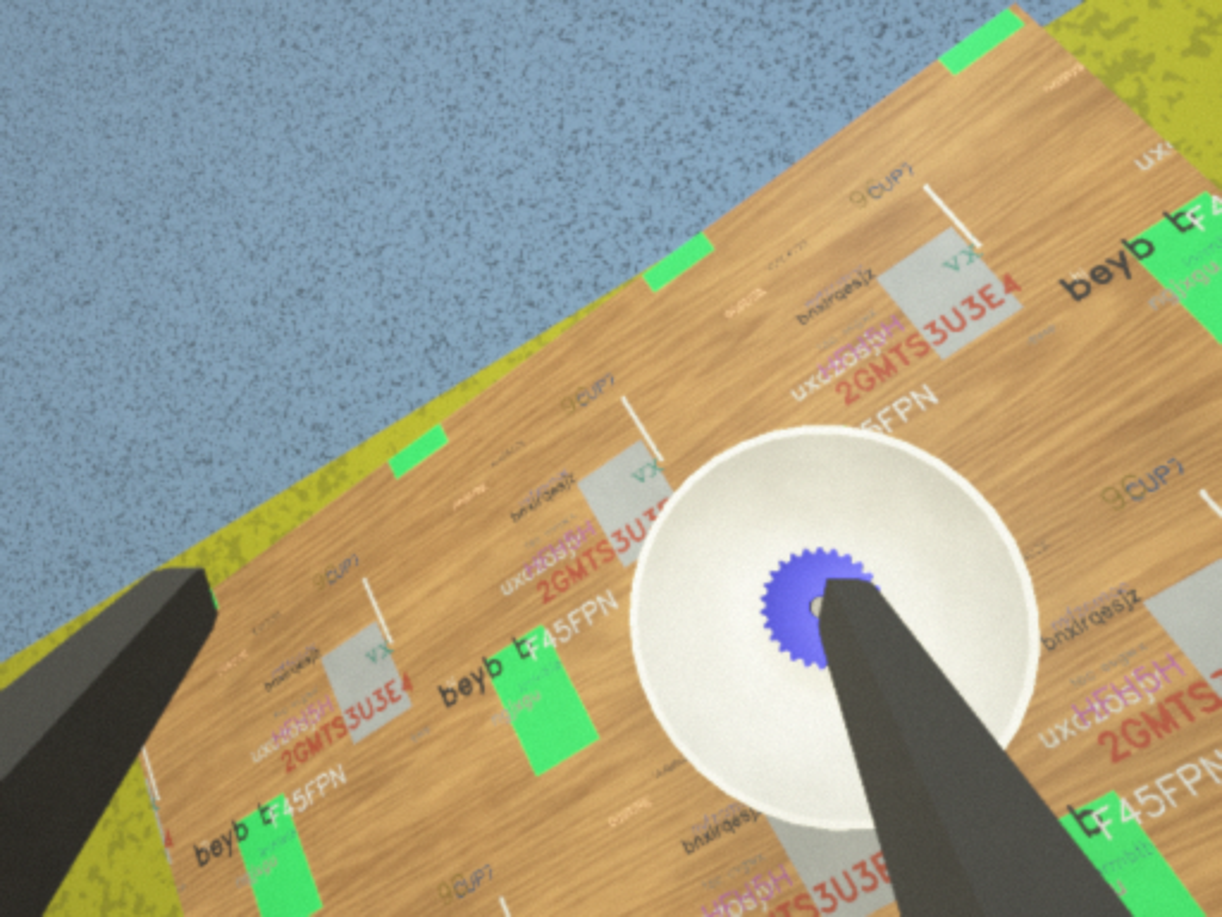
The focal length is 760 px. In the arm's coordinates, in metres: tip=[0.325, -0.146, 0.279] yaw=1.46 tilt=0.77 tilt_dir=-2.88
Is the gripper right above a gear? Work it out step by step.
Gear: pixel (798, 598)
Going straight down, the gripper lands at: (787, 613)
Gap right in the picture ≈ 0.004 m
Gap up in the picture ≈ 0.007 m
Picture right, in the arm's axes = (cos(yaw), sin(yaw)) = (cos(1.46), sin(1.46)) = (0.111, 0.994)
Picture up, in the arm's axes = (-sin(yaw), cos(yaw)) = (-0.994, 0.111)
Move = gap right × picture right + gap up × picture up = 0.004 × (0.111, 0.994) + 0.007 × (-0.994, 0.111) = (-0.007, 0.005) m
Target = tip + move = (0.325, -0.146) + (-0.007, 0.005) = (0.318, -0.141) m
Length of the move = √((-0.007)² + 0.005²) = 0.009 m
Lined up (within 0.02 m)? 0.009 < 0.02, so yes
